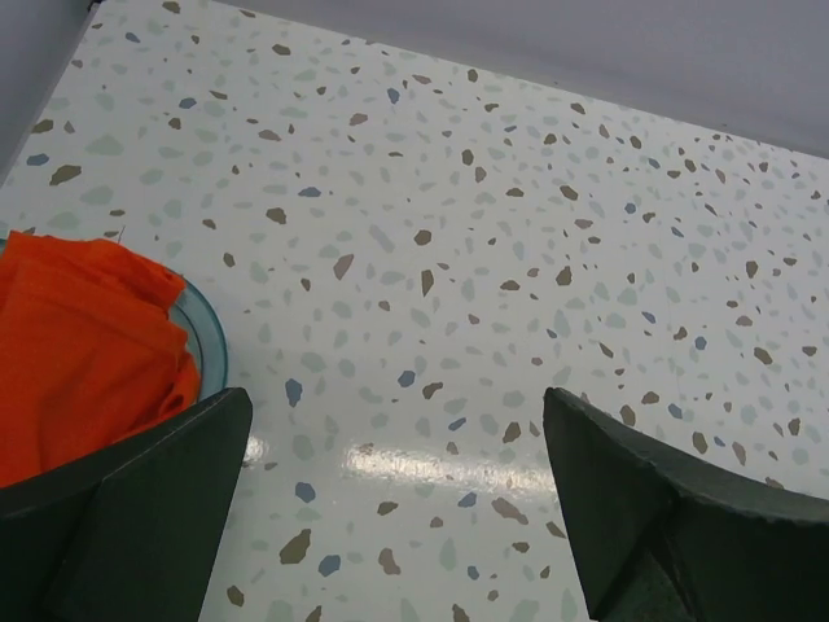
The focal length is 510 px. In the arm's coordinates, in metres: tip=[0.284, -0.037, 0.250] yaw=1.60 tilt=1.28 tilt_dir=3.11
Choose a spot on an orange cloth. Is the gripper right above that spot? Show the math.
Orange cloth: pixel (96, 363)
Going straight down, the gripper lands at: (340, 486)
Offset right in the picture: about -0.135 m
Offset up in the picture: about 0.046 m
Picture right, in the arm's axes = (cos(yaw), sin(yaw)) = (cos(1.60), sin(1.60)) = (-0.029, 1.000)
Picture up, in the arm's axes = (-sin(yaw), cos(yaw)) = (-1.000, -0.029)
Move = offset right * picture right + offset up * picture up = -0.135 * (-0.029, 1.000) + 0.046 * (-1.000, -0.029) = (-0.042, -0.136) m
Goal = tip + move = (0.284, -0.037) + (-0.042, -0.136) = (0.242, -0.173) m
Length of the move = sqrt((-0.042)^2 + (-0.136)^2) = 0.142 m
Lined up (within 0.02 m)? 0.142 >= 0.02, so no
